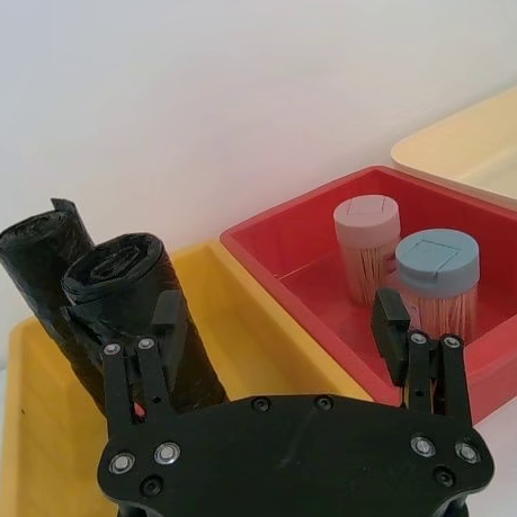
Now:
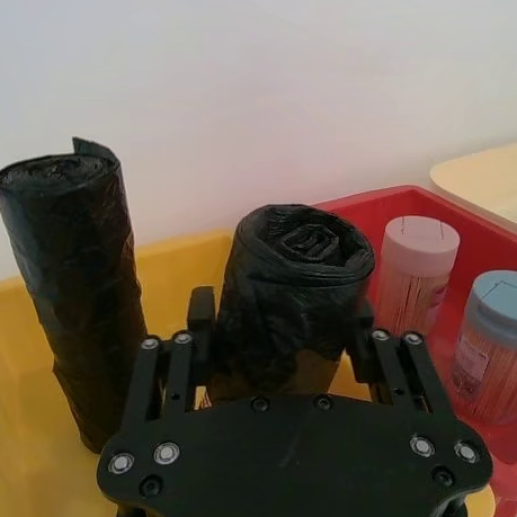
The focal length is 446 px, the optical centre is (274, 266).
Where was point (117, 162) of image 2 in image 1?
[75, 211]
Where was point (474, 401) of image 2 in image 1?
hidden
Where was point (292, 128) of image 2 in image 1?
[260, 140]
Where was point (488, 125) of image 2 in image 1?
[460, 88]
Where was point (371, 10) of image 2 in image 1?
[305, 20]
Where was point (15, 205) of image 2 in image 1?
[5, 258]
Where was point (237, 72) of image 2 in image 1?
[197, 106]
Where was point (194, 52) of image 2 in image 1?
[155, 100]
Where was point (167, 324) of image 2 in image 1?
hidden
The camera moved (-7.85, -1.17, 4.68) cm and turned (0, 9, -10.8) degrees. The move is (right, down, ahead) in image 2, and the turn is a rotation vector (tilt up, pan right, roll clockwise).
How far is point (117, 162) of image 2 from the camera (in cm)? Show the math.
In image 1: (75, 211)
Lens distortion: small
Without the rotation = (75, 211) rotated by (0, -9, 10.8) degrees = (0, 160)
Disparity in x = 0 - 117 = -117 px
Pixels from centre = 0 - 274 = -274 px
Depth = (focal length · move right - pixels from centre · move ahead) / disparity = (446 · (-7.85) - (-274) · 4.68) / (-117) = (-3501.1 - (-1282.32)) / (-117) = -2218.78 / (-117) = 19.0 cm
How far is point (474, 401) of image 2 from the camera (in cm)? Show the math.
In image 1: hidden, so can't triangulate
Depth ≈ 26.5 cm
